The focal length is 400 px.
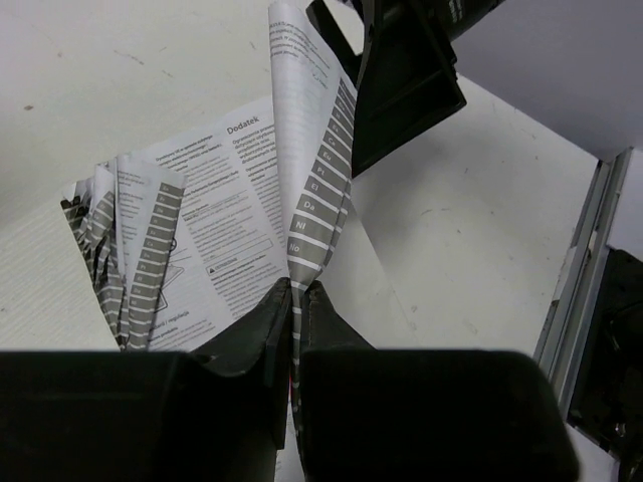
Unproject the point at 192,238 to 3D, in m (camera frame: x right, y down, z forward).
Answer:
(-0.086, -0.005, 0.280)

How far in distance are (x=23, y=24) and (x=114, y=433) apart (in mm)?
507

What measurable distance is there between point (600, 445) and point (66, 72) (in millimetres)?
564

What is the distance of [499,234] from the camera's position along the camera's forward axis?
0.389 meters

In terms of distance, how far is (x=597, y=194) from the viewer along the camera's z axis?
0.455 metres

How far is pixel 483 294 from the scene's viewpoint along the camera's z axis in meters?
0.351

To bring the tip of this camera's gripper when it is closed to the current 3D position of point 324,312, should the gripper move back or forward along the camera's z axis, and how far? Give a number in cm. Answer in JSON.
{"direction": "back", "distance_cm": 4.4}

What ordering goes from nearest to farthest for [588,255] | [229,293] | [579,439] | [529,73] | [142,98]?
[229,293]
[579,439]
[142,98]
[588,255]
[529,73]

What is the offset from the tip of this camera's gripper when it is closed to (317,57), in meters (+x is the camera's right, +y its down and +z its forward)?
(0.007, -0.094, 0.013)

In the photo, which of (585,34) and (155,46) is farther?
(585,34)

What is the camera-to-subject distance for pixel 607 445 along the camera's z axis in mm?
305

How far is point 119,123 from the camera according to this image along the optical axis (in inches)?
13.98

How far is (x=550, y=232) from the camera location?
0.406 metres

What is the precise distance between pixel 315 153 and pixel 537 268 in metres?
0.321

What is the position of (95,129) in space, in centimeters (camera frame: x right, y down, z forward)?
(-19.3, -10.3, 34.7)

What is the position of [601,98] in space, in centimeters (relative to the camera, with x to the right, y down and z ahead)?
(35.7, -18.1, 48.5)

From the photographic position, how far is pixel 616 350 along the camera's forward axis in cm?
34.1

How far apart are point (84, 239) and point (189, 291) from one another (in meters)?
0.097

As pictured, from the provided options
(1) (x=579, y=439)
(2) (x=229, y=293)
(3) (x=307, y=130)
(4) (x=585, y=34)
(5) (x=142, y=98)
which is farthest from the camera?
(4) (x=585, y=34)

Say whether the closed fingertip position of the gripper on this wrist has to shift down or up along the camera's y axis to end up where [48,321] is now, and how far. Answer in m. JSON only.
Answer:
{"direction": "down", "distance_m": 0.036}

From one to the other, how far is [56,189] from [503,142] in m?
0.460

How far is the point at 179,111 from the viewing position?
376 mm

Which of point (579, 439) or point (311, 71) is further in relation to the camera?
point (579, 439)

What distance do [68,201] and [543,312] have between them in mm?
416

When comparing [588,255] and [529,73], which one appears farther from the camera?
[529,73]

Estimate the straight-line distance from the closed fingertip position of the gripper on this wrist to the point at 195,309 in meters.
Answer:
0.145

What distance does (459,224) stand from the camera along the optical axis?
1.262ft
